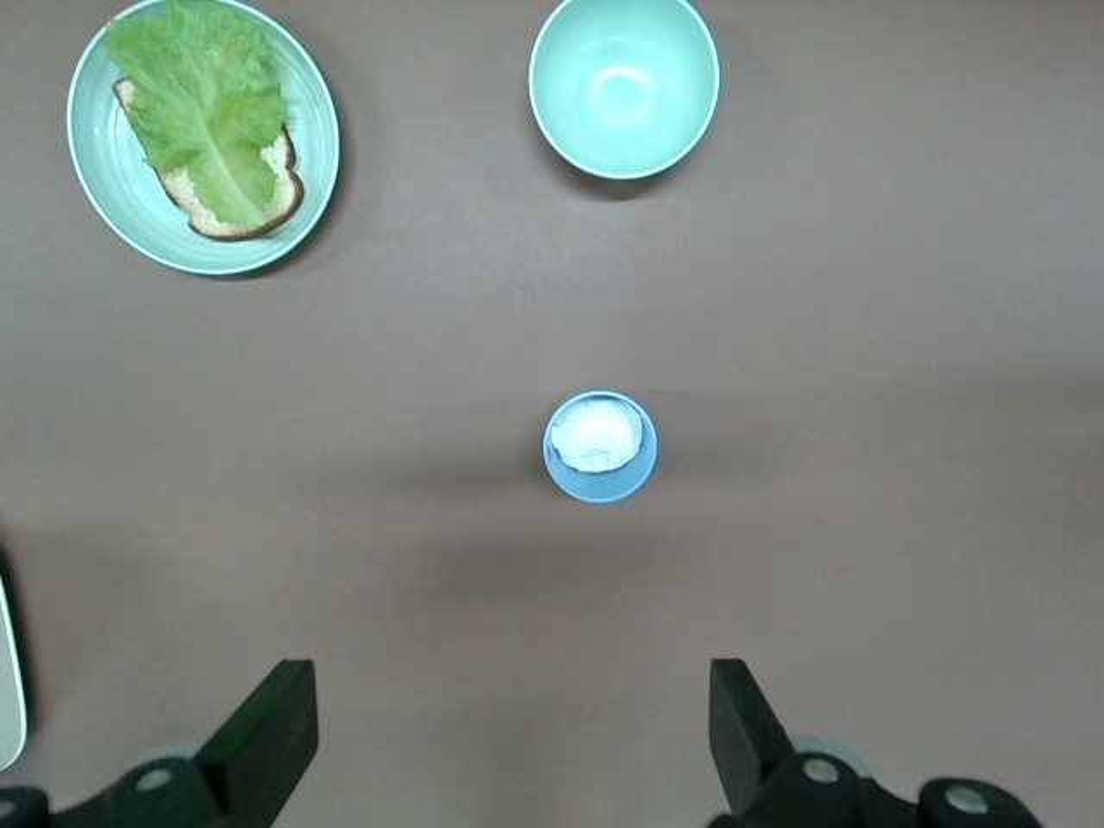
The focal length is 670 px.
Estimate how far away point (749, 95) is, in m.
0.524
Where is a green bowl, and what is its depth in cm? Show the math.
Position in the image: (623, 69)
Endpoints: (530, 89), (718, 89)
Span in pixels = 718 - 530 = 188 px
Physical span ≈ 13.6 cm
Distance from the camera = focal length × physical span / span in pixels = 670 × 13.6 / 188 = 48.5 cm
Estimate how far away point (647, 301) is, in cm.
55.0
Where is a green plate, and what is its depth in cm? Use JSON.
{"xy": [125, 190], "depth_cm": 51.2}
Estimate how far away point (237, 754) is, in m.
0.114
